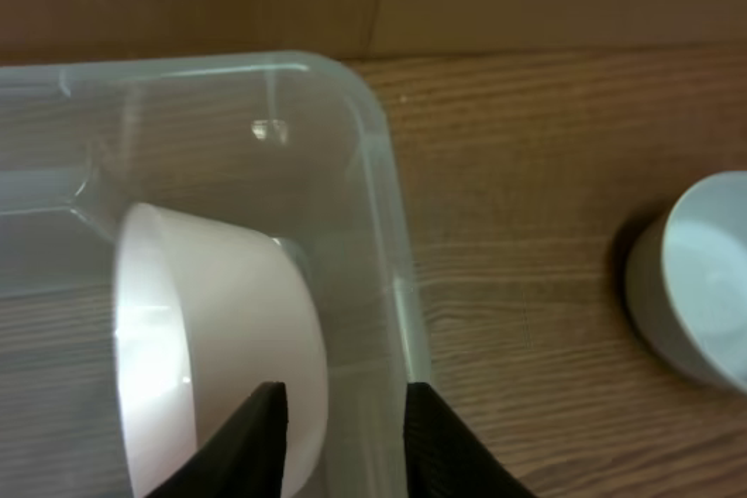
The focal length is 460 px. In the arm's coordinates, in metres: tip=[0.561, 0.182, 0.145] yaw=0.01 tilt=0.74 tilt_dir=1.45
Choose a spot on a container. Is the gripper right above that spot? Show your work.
Container: at (236, 138)
Where the gripper would land: (303, 396)
Offset right in the image: about -0.031 m
Offset up in the image: about 0.085 m
Image right, in the arm's axes = (cos(yaw), sin(yaw)) = (cos(0.01), sin(0.01)) = (1.000, 0.010)
Image up, in the arm's axes = (-sin(yaw), cos(yaw)) = (-0.010, 1.000)
Move = offset right * image right + offset up * image up = -0.031 * (1.000, 0.010) + 0.085 * (-0.010, 1.000) = (-0.032, 0.085) m
Goal = tip + move = (0.561, 0.182) + (-0.032, 0.085) = (0.529, 0.267) m
Distance to move = sqrt((-0.032)^2 + 0.085^2) = 0.091 m
Lined up (within 0.02 m)? 0.091 >= 0.02, so no
